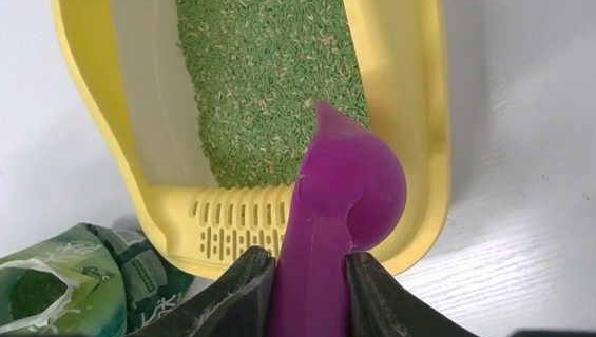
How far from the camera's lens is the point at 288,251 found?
141 millimetres

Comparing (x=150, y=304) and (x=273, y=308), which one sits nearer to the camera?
(x=273, y=308)

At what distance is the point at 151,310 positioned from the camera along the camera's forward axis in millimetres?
449

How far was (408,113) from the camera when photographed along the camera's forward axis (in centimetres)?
26.2

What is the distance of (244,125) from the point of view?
16.72 inches

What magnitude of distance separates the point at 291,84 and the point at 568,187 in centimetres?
23.2

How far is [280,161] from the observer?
1.375 feet

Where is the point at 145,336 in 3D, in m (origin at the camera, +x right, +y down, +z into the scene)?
(-0.025, 0.027, 0.073)

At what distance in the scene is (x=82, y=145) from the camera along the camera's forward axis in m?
0.57

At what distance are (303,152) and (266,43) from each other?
10.2 cm

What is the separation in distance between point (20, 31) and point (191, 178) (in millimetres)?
350

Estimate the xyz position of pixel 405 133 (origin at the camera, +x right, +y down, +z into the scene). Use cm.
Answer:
(6.3, -2.0, 26.3)

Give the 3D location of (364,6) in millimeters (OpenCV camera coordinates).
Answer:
(34, -82, 236)

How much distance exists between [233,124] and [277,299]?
32.1cm

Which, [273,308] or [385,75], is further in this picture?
[385,75]

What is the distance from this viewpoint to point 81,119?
56.8cm

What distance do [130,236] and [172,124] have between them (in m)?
0.15

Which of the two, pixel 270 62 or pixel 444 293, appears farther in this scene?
pixel 270 62

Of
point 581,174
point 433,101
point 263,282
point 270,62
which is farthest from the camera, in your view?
point 270,62

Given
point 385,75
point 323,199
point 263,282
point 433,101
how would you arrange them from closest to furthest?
1. point 263,282
2. point 323,199
3. point 385,75
4. point 433,101

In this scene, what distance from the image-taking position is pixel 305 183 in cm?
16.9

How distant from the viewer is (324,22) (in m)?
0.39

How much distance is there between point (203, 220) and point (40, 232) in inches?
15.41
